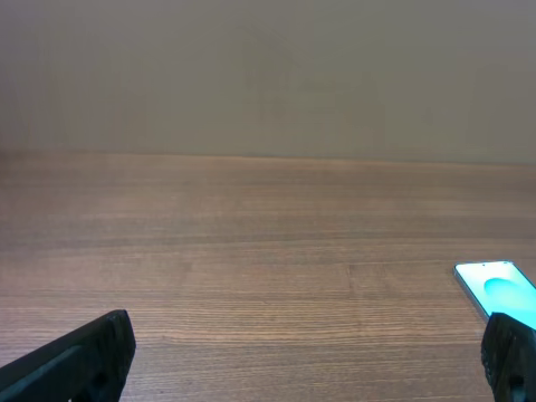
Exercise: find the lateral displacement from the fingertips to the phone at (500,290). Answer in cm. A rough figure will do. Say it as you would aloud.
right by eighteen centimetres
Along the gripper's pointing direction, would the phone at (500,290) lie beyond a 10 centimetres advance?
yes
